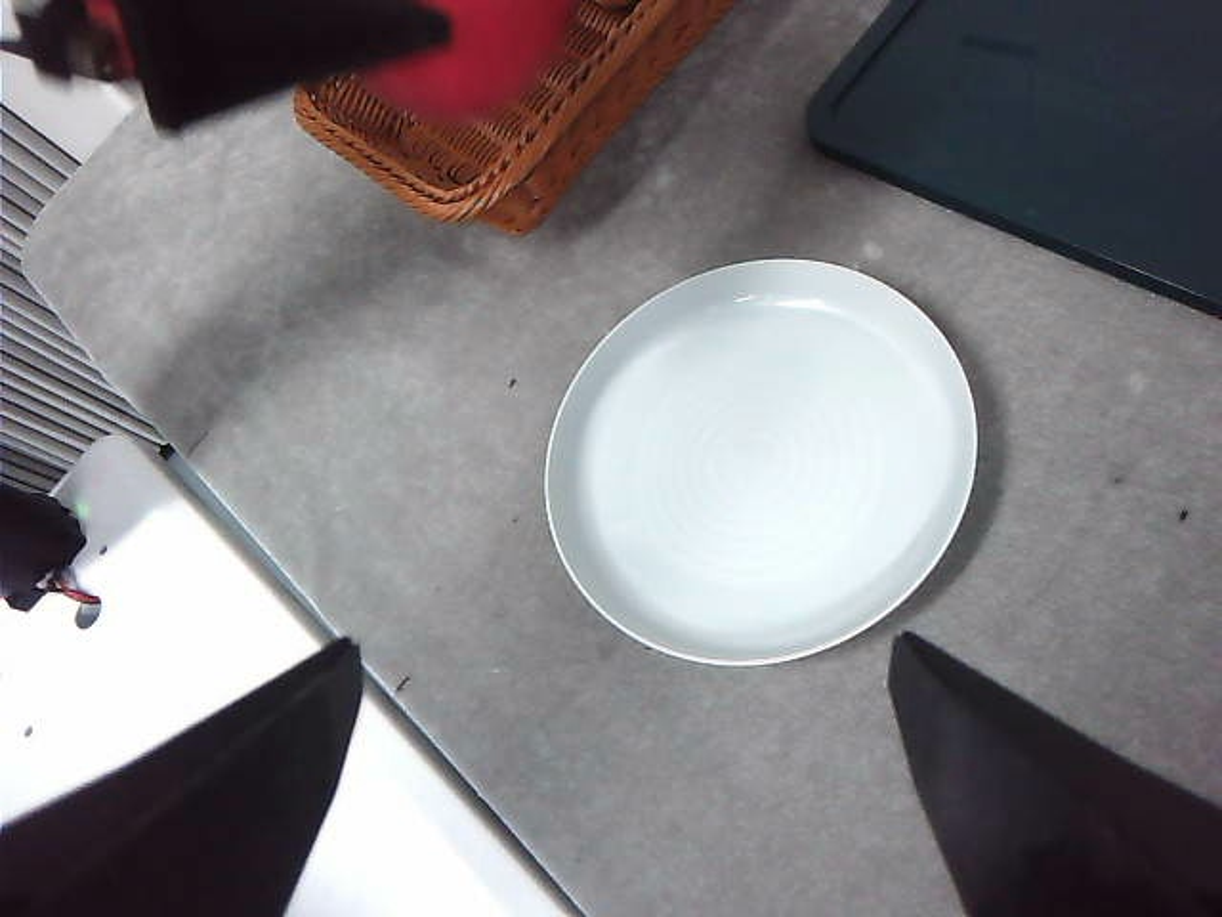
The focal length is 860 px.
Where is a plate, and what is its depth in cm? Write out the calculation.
Pixel: (764, 459)
Edges: (607, 618), (916, 308)
Size in pixels = sqrt((916 - 607)^2 + (618 - 308)^2) = 438 px
Real size ≈ 18.4 cm
Depth = focal length * real size / size in pixels = 860 * 18.4 / 438 = 36.1 cm
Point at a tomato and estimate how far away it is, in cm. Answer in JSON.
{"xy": [478, 46], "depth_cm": 26.4}
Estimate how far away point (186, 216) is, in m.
0.61
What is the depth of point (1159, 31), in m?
0.38
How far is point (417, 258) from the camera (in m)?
0.51
